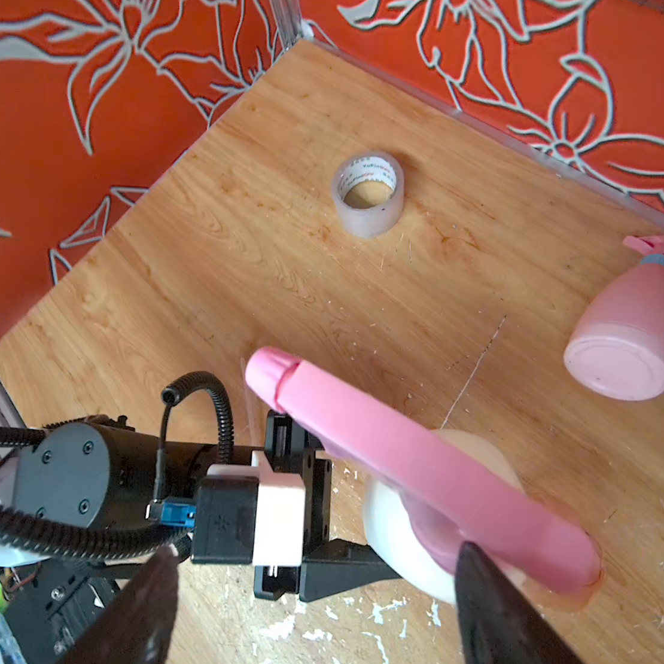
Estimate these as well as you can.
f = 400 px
**Question:** Side offset from my fingertips to the pink bottle seen at <620, 355> in centimeters?
**Answer:** 27.0 to the right

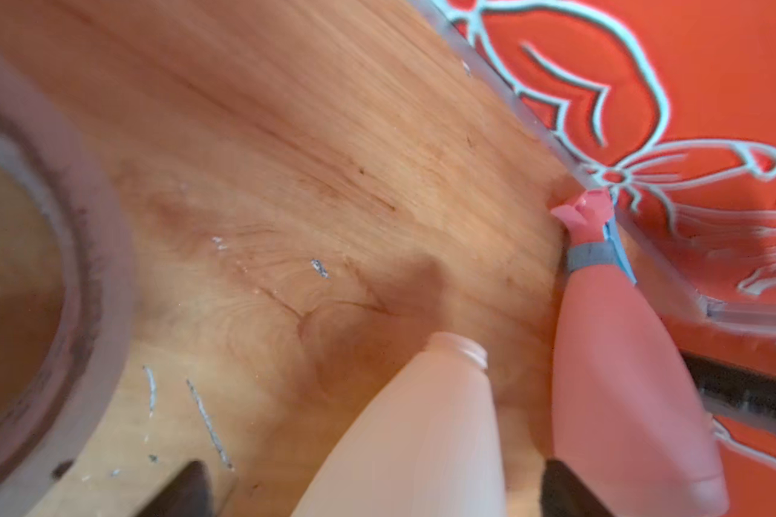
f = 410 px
**Question:** Side offset from my fingertips to the pink bottle seen at <632, 432> in centimeters?
**Answer:** 13.6 to the right

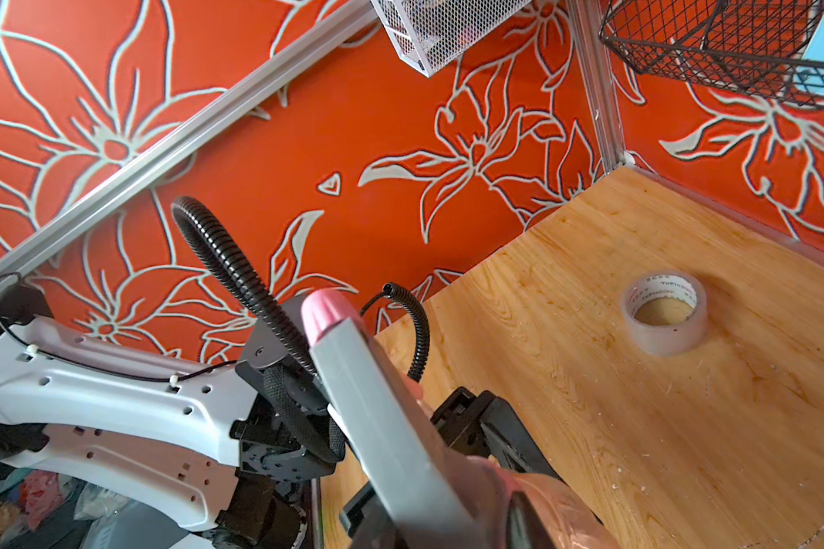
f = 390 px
**Question:** Side offset from my fingertips to the tape roll seen at <672, 339> in centimeters?
**Answer:** 25.7 to the right

